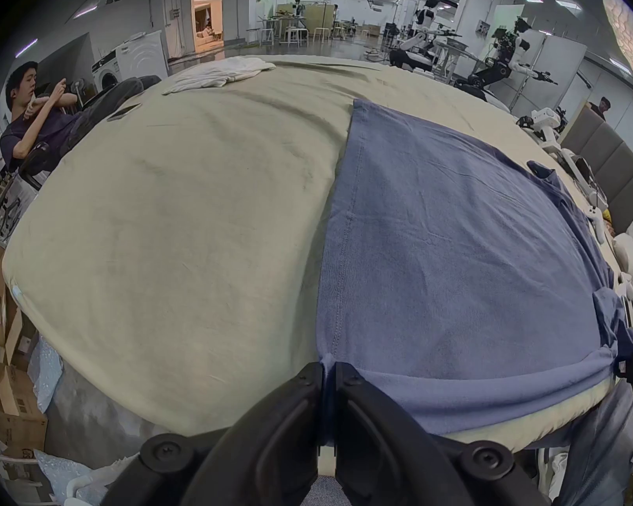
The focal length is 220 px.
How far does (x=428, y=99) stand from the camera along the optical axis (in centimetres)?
43.6

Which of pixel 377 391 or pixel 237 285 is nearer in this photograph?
pixel 377 391

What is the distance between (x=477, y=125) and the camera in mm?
398

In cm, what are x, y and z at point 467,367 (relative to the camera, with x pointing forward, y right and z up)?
(13.5, 12.1, -9.1)

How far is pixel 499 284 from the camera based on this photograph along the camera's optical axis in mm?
172

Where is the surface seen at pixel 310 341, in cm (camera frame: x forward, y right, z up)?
(14.1, -0.5, -5.9)

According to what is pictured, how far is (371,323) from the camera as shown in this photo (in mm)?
152

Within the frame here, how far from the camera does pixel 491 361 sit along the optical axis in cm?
13.7

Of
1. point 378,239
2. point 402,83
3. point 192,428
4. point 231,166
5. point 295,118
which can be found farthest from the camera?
point 402,83

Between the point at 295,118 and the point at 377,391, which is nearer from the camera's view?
the point at 377,391

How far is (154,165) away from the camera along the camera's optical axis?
9.30 inches

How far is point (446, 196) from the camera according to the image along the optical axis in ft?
0.74

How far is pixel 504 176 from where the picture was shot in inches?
11.03

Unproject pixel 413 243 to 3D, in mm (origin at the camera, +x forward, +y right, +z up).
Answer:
(186, 87, 10)

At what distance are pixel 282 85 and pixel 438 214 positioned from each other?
0.42 m

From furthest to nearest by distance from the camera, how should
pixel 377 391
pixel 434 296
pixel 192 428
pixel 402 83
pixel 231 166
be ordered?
1. pixel 402 83
2. pixel 231 166
3. pixel 434 296
4. pixel 192 428
5. pixel 377 391

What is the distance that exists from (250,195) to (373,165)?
140mm

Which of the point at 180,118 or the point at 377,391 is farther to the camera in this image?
the point at 180,118

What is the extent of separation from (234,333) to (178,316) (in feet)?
0.16

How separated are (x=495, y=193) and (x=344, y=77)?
45.7 cm

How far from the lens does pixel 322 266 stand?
17.0 centimetres

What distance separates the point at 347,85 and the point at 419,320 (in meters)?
0.51

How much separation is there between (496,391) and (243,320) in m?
0.21
